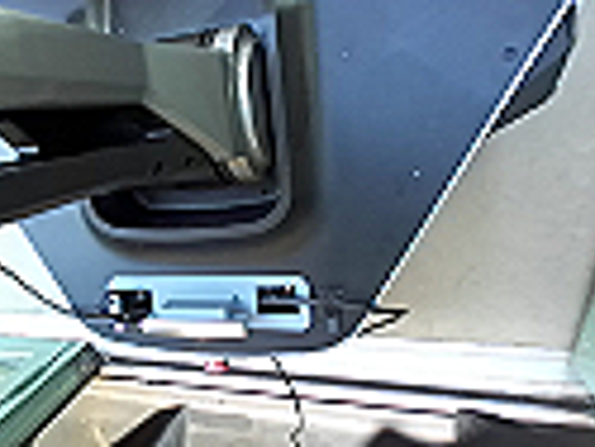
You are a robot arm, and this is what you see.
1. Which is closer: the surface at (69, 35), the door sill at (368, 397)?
Weighing the surface at (69, 35) against the door sill at (368, 397) for camera distance, the nearer is the surface at (69, 35).
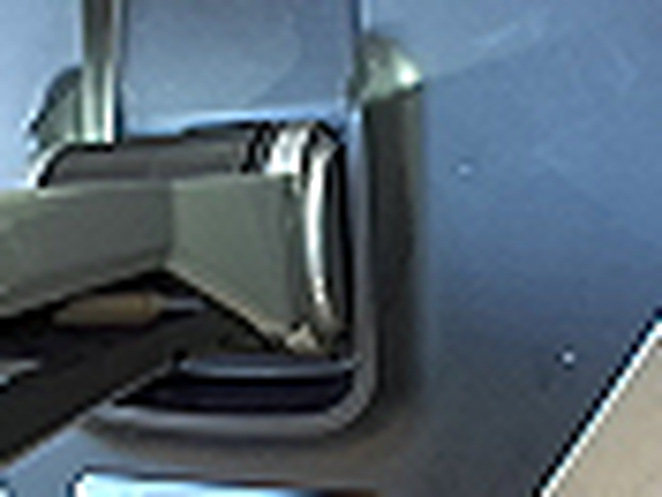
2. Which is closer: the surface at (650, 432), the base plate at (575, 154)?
Weighing the surface at (650, 432) against the base plate at (575, 154) for camera distance, the nearer is the base plate at (575, 154).
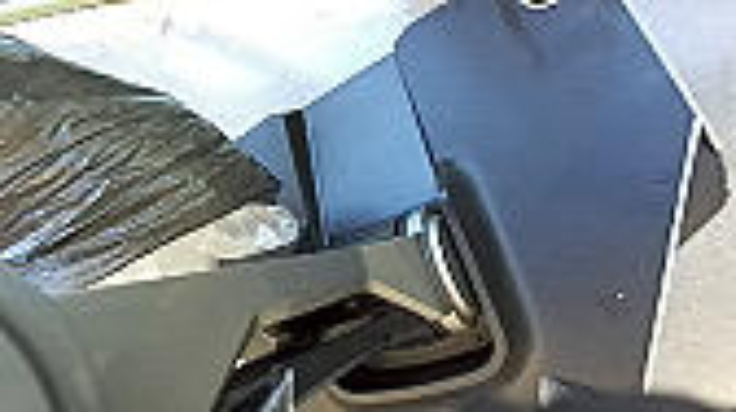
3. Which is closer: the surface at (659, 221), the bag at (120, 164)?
Weighing the surface at (659, 221) against the bag at (120, 164) for camera distance, the nearer is the bag at (120, 164).
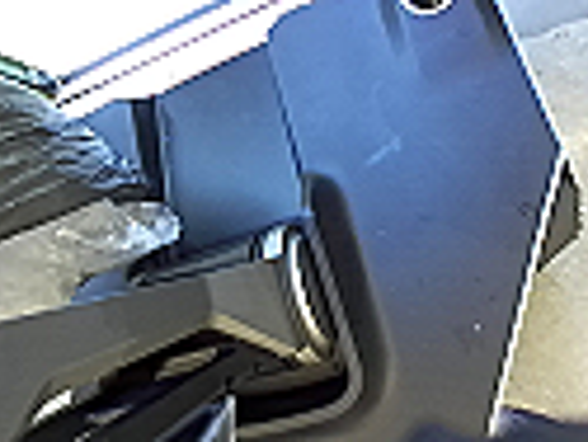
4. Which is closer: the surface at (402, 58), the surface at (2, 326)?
Weighing the surface at (402, 58) against the surface at (2, 326) for camera distance, the nearer is the surface at (2, 326).
